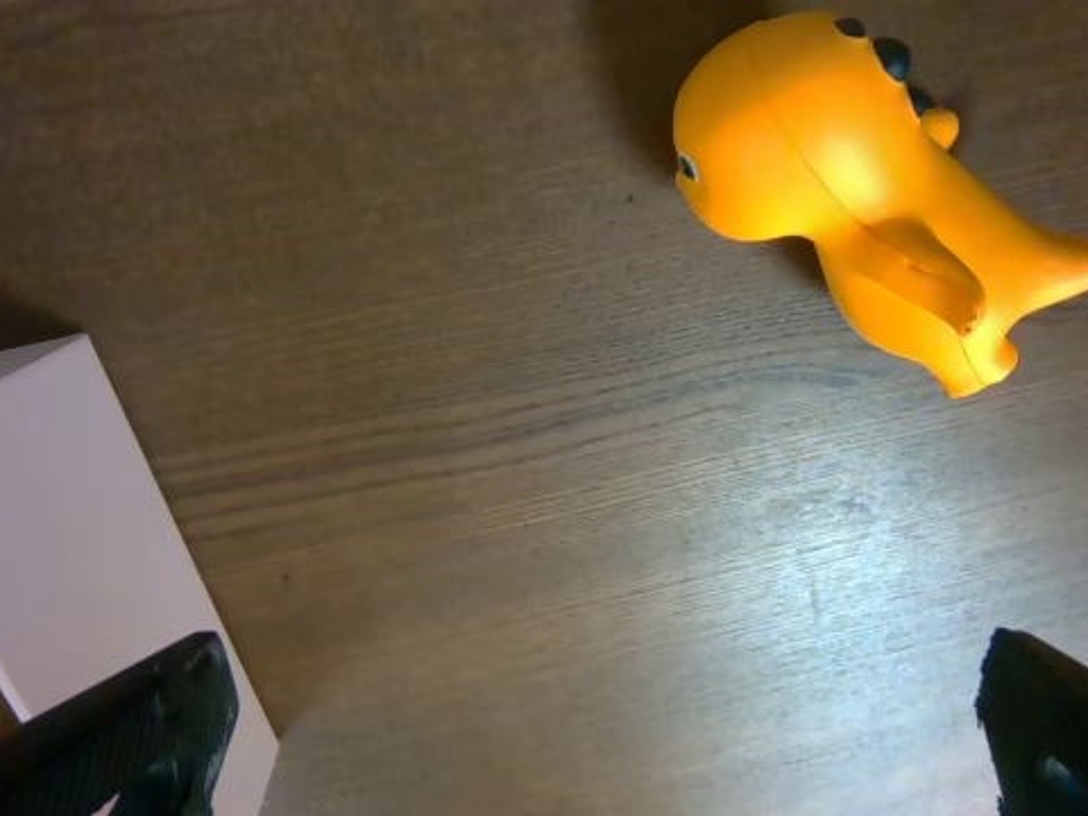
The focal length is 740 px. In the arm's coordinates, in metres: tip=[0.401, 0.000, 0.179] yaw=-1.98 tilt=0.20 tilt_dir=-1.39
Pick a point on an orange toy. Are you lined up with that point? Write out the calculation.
Orange toy: pixel (814, 159)
Going straight down, the gripper lands at: (506, 344)
Gap right in the picture: about 0.082 m
Gap up in the picture: about 0.065 m
Picture right, in the arm's axes = (cos(yaw), sin(yaw)) = (cos(-1.98), sin(-1.98)) = (-0.398, -0.917)
Picture up, in the arm's axes = (-sin(yaw), cos(yaw)) = (0.917, -0.398)
Move = gap right * picture right + gap up * picture up = 0.082 * (-0.398, -0.917) + 0.065 * (0.917, -0.398) = (0.027, -0.101) m
Goal = tip + move = (0.401, 0.000) + (0.027, -0.101) = (0.428, -0.101) m
Distance to move = sqrt(0.027^2 + (-0.101)^2) = 0.105 m
Lined up (within 0.02 m)? 0.105 >= 0.02, so no
